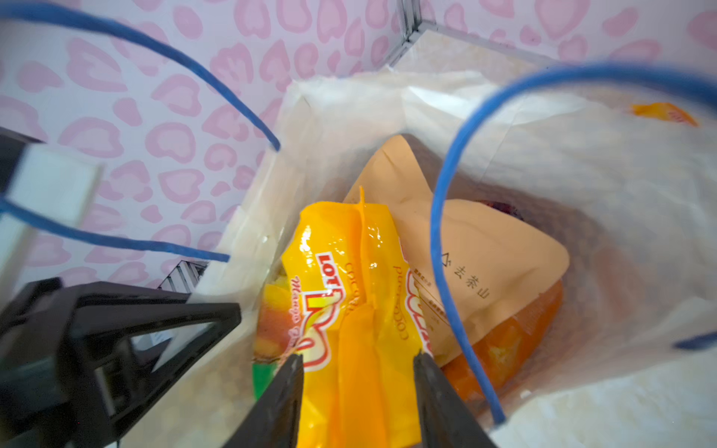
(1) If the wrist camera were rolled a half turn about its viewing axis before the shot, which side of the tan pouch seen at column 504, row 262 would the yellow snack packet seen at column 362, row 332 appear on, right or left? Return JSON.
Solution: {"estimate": "right"}
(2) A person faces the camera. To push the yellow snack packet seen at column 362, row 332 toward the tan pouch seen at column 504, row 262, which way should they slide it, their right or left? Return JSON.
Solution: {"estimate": "left"}
